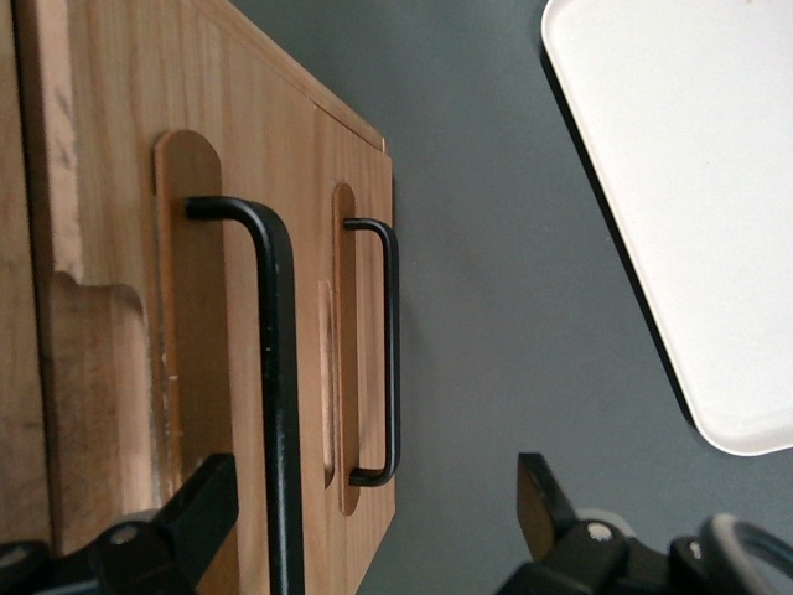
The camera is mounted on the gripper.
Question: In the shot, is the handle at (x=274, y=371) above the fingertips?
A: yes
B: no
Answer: A: yes

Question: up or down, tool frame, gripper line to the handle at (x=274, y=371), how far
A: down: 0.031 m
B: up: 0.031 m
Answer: B: up: 0.031 m

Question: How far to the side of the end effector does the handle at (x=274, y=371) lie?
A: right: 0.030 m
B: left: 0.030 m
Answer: B: left: 0.030 m

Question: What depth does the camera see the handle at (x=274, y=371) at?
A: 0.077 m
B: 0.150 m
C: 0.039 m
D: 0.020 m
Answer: B: 0.150 m

